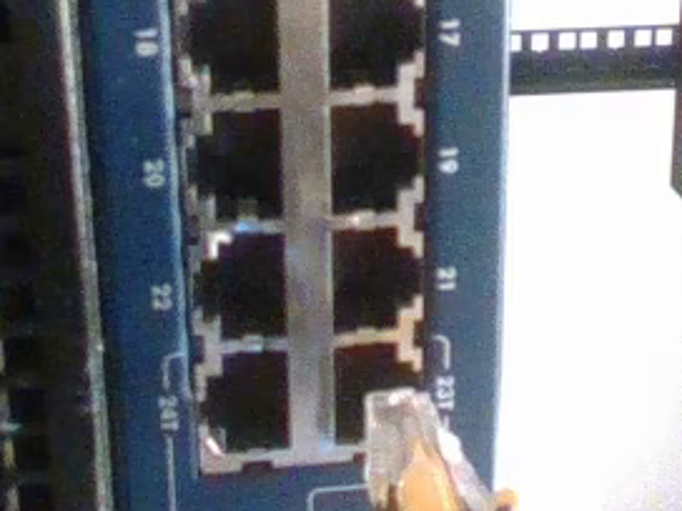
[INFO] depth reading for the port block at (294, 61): 0.16 meters
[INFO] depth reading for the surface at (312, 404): 0.17 meters
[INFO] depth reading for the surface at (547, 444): 2.85 meters
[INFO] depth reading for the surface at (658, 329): 2.80 meters
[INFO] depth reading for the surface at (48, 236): 0.15 meters
